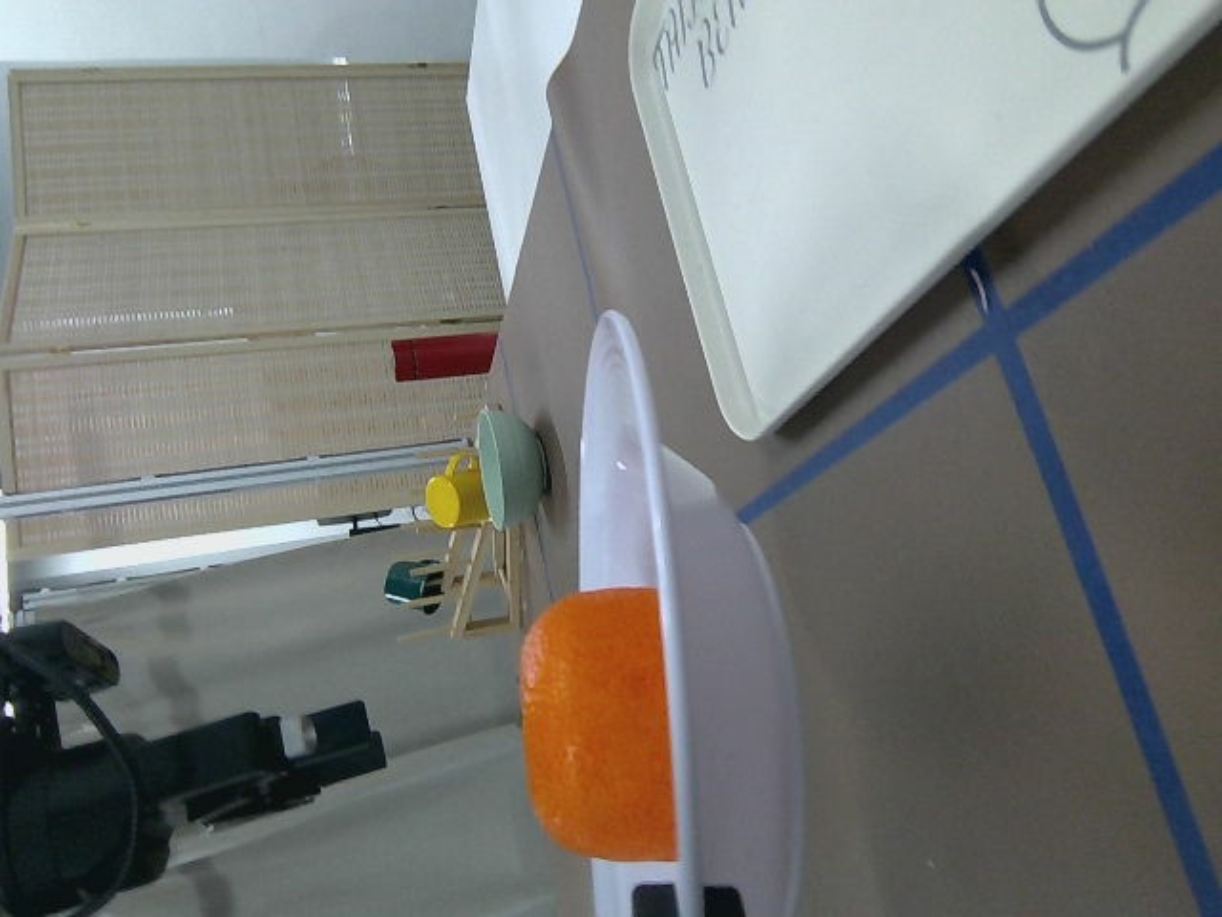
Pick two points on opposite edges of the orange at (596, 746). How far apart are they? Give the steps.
Physical size: about 5.9 cm
Edges: (586, 592), (605, 859)
Size in pixels = sqrt((605 - 586)^2 + (859 - 592)^2) = 268 px
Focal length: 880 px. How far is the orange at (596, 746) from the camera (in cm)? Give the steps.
Depth = focal length * physical size / size in pixels = 880 * 5.9 / 268 = 19.4 cm
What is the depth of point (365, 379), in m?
1.954
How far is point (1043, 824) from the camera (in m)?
0.295
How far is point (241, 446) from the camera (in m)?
1.855
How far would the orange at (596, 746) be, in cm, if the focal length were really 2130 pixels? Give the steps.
Depth = focal length * physical size / size in pixels = 2130 * 5.9 / 268 = 46.9 cm
